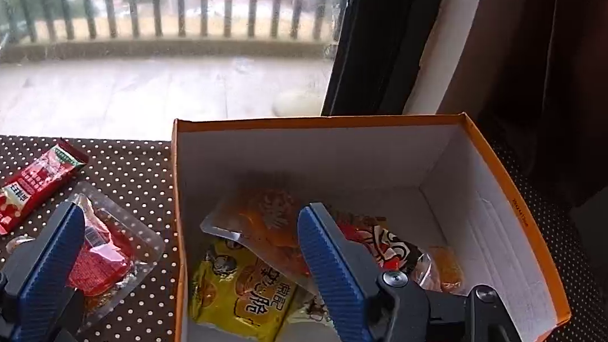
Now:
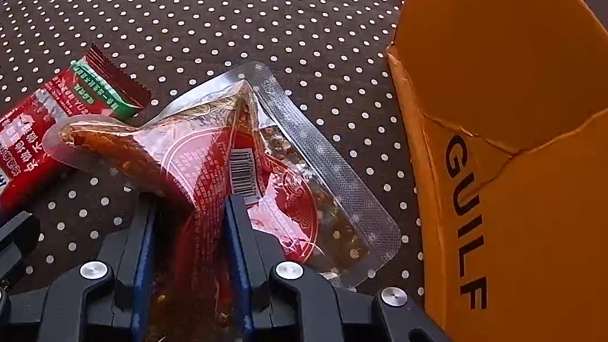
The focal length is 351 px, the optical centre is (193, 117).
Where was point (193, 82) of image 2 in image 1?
hidden
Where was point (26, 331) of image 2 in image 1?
on the gripper
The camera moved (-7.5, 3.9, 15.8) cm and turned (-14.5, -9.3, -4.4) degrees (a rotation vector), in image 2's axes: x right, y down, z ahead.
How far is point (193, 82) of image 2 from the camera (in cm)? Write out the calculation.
Same point in image 1: hidden, so can't triangulate
Depth by eye: about 18.3 cm
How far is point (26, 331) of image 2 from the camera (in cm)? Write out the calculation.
Same point in image 1: it moves with the camera, so can't triangulate
Depth by eye: about 6.0 cm
